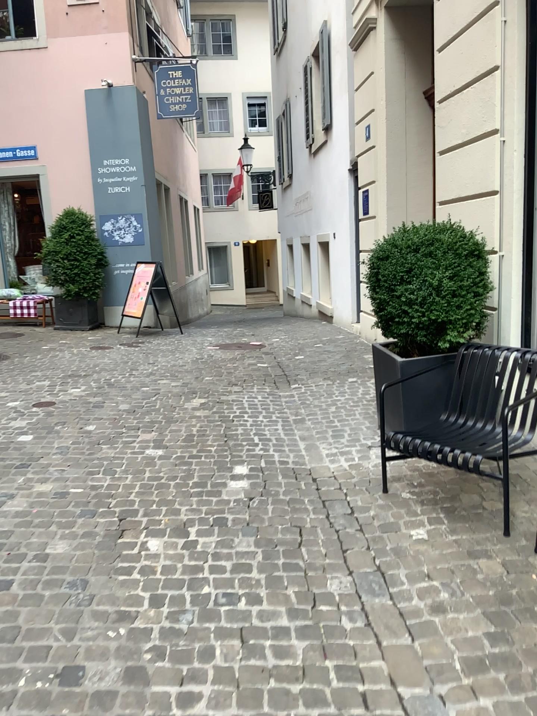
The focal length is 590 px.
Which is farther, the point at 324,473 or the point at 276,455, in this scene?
the point at 276,455

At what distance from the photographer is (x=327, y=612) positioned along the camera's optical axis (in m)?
2.29

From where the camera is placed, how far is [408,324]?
3635 millimetres

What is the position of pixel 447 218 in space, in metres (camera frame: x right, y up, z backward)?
(1.35, 0.99, -4.47)

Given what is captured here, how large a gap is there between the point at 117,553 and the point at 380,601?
3.83 ft

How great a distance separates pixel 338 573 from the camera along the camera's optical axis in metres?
2.55

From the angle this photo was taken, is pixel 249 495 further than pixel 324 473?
No

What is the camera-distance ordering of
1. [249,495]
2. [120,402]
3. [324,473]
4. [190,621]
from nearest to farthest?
[190,621]
[249,495]
[324,473]
[120,402]

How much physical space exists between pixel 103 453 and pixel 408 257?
7.42 ft

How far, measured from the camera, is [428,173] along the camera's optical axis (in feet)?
15.5

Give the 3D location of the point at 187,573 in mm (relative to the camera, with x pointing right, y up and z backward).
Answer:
(-341, -953, -2539)

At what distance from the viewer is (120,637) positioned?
212 centimetres

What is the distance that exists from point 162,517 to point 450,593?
142cm

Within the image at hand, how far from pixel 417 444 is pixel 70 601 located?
2079 millimetres

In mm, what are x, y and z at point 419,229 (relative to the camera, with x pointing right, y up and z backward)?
(931, 738, -3637)

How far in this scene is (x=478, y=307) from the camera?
12.1ft

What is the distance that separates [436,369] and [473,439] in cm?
52

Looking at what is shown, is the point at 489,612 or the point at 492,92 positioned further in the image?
the point at 492,92

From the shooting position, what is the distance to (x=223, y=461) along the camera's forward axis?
12.2 feet

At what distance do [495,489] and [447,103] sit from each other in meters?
2.81

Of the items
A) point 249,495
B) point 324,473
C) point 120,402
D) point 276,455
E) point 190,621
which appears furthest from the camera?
point 120,402

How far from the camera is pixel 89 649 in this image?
6.77 ft

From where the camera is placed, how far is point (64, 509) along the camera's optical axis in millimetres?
3072
